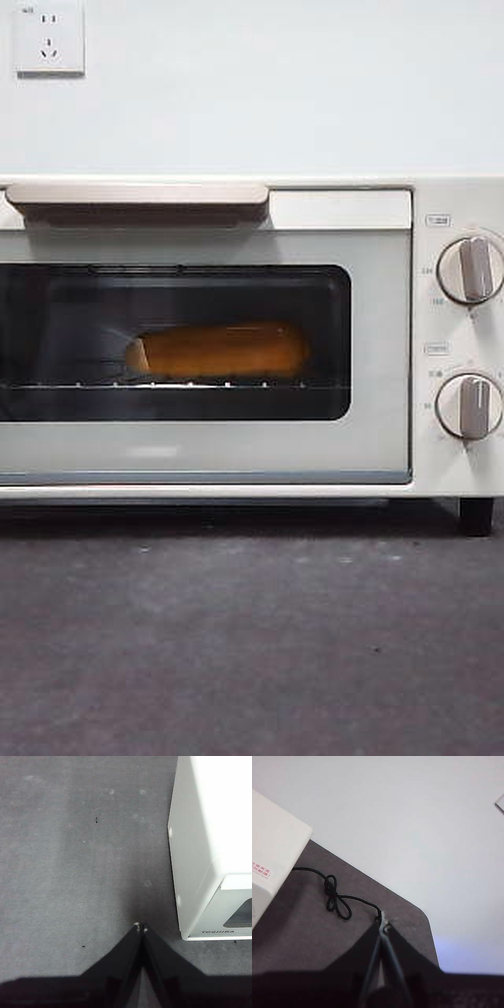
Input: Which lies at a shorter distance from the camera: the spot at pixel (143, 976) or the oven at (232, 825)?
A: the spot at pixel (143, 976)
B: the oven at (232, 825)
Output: B
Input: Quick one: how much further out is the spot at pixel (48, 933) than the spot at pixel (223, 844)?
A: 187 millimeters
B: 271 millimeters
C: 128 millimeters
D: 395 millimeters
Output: A
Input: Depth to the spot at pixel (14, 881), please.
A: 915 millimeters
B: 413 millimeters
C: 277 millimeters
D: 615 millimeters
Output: B
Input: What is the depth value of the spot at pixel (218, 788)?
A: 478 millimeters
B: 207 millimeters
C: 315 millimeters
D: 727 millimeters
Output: B
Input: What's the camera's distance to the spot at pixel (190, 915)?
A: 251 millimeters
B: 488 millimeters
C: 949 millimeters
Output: A
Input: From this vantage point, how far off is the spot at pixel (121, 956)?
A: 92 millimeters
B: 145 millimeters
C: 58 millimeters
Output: A
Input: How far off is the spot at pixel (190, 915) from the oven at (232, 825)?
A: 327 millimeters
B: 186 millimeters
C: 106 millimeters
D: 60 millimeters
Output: C
